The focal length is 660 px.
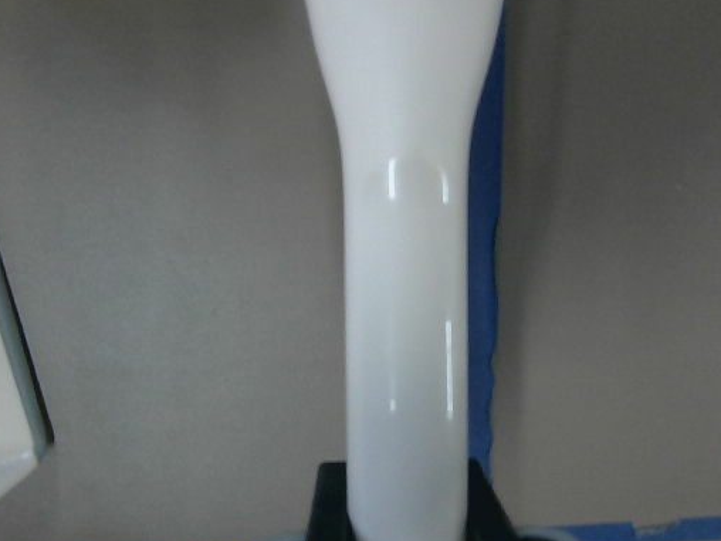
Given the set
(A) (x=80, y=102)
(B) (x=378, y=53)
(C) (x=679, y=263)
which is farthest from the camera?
(C) (x=679, y=263)

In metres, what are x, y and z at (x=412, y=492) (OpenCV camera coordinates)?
(0.009, 0.040, 0.121)

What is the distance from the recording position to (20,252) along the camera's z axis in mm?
195

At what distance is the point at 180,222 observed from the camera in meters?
0.195

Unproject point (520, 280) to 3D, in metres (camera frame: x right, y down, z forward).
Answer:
(0.049, 0.003, 0.205)

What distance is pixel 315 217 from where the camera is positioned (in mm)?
196

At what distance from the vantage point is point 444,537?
0.123 m

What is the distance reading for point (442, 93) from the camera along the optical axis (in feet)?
0.380

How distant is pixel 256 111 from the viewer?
188 mm

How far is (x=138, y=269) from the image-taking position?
198 millimetres

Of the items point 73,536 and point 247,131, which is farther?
point 73,536

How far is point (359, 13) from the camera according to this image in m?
0.114

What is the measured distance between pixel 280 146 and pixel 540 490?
5.64 inches

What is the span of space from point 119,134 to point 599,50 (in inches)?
5.48

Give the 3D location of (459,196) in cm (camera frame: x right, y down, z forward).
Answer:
(1.8, -1.3, 12.0)

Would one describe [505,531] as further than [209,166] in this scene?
No

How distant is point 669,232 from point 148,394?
17.0cm

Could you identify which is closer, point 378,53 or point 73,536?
point 378,53

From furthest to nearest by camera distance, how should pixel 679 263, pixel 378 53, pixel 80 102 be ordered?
1. pixel 679 263
2. pixel 80 102
3. pixel 378 53

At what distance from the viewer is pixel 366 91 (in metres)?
0.117

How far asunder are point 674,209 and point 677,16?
0.056m

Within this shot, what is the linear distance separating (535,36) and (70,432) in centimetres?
18.7

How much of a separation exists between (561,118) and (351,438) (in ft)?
0.387
